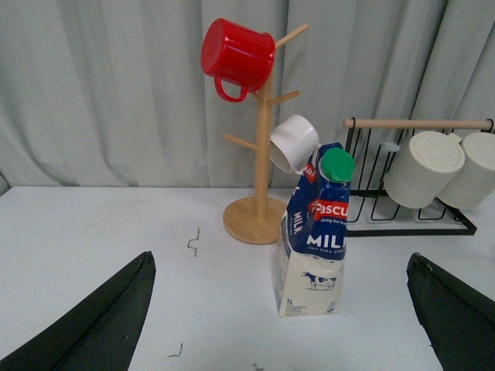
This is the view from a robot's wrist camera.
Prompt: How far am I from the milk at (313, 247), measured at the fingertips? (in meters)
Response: 0.210 meters away.

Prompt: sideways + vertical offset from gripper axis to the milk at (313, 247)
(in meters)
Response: Go 0.056 meters right and 0.130 meters down.

